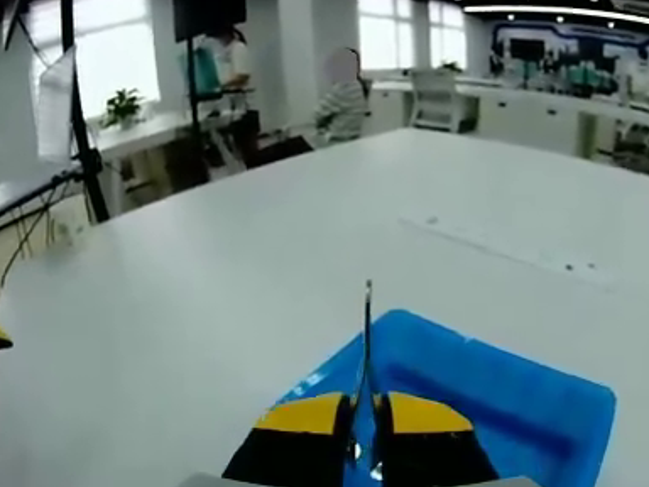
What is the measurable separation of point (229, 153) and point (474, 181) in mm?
1899

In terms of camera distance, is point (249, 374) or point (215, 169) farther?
point (215, 169)

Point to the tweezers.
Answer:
(367, 327)

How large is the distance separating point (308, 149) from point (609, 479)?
6.723 feet

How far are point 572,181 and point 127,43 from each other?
453.9cm

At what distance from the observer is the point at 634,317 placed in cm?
24.8

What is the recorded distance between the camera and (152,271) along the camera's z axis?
0.429m

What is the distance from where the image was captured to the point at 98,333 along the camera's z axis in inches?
12.63

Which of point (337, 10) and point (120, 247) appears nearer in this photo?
point (120, 247)

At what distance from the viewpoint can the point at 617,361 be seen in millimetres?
213

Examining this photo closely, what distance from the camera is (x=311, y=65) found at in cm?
376.2

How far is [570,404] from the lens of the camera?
0.537ft

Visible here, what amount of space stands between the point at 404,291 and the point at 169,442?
0.256m

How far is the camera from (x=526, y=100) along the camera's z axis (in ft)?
6.777

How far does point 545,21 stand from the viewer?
4163mm

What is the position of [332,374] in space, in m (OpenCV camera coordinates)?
(0.003, 0.080, 0.208)

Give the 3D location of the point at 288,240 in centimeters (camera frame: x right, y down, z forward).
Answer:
(-4.8, -0.3, 47.3)

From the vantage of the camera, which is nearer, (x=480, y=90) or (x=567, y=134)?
(x=567, y=134)
